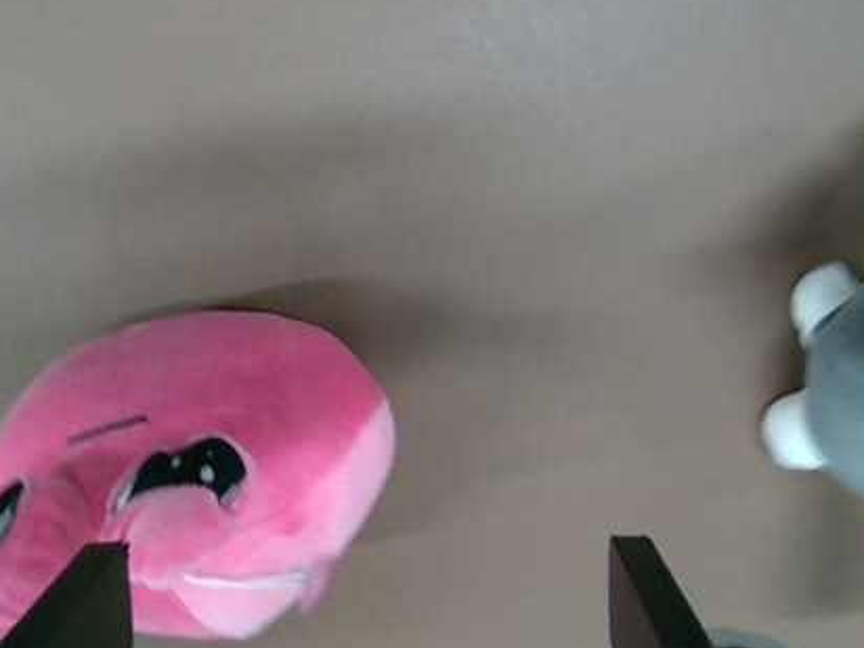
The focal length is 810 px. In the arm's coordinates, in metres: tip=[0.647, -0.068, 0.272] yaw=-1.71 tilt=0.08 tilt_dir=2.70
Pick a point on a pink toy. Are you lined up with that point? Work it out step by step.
Pink toy: pixel (212, 441)
Spot straight below the gripper: (410, 270)
Gap right in the image ~ -0.068 m
Gap up in the image ~ -0.030 m
Image right, in the arm's axes = (cos(yaw), sin(yaw)) = (cos(-1.71), sin(-1.71)) = (-0.139, -0.990)
Image up, in the arm's axes = (-sin(yaw), cos(yaw)) = (0.990, -0.139)
Move = gap right * image right + gap up * image up = -0.068 * (-0.139, -0.990) + (-0.030) * (0.990, -0.139) = (-0.020, 0.071) m
Target = tip + move = (0.647, -0.068) + (-0.020, 0.071) = (0.627, 0.003) m
Distance to move = sqrt((-0.020)**2 + 0.071**2) = 0.074 m
Lined up (within 0.02 m)? 0.074 >= 0.02, so no
